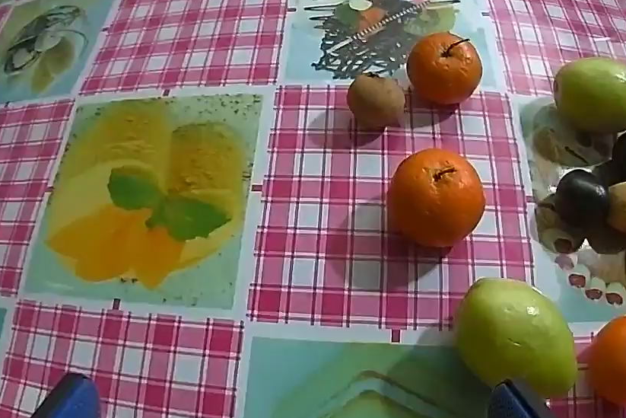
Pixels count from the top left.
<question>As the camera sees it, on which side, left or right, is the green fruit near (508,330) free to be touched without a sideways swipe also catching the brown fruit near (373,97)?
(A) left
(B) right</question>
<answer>B</answer>
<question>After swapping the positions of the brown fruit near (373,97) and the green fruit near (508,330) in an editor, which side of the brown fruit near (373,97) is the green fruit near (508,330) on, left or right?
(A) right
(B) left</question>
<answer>B</answer>
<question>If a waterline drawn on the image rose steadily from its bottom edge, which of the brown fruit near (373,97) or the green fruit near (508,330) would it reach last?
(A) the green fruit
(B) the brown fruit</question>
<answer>B</answer>
